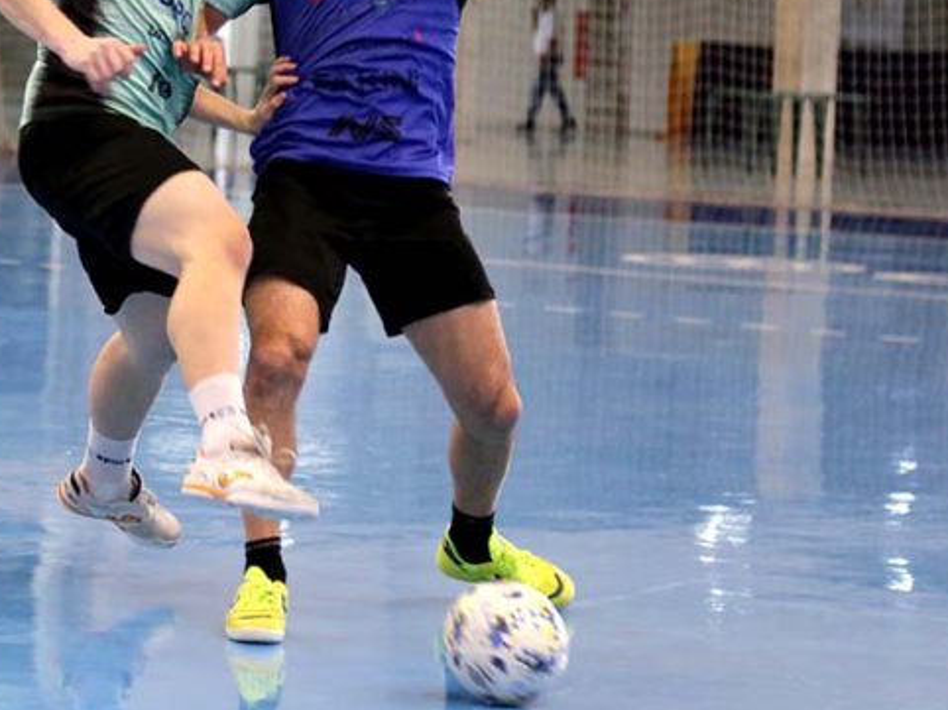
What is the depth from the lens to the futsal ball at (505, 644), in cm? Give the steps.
Opposite edges: (440, 644), (570, 644)
True size across the line of sight ≈ 26.6 cm
Size in pixels = 570 − 440 = 130 px
Focal length ≈ 2760 px
Depth = focal length × true size / size in pixels = 2760 × 26.6 / 130 = 564.7 cm
